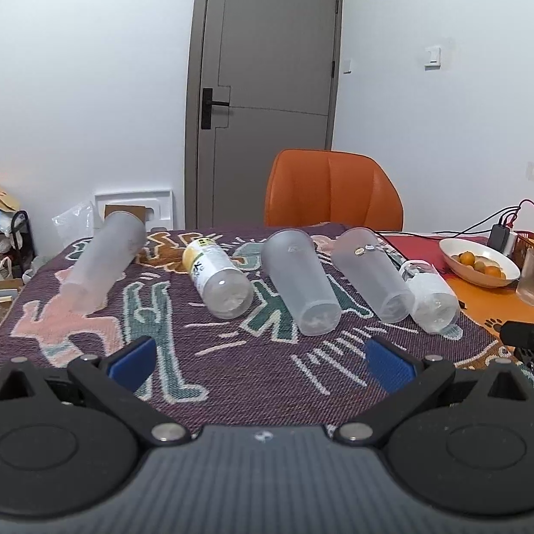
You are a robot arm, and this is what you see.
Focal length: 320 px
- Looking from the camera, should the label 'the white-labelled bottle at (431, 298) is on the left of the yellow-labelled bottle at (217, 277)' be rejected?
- Yes
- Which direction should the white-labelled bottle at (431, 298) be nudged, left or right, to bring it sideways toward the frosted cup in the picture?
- Left
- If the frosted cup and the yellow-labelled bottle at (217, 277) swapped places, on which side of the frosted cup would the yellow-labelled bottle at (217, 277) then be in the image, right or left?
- Right
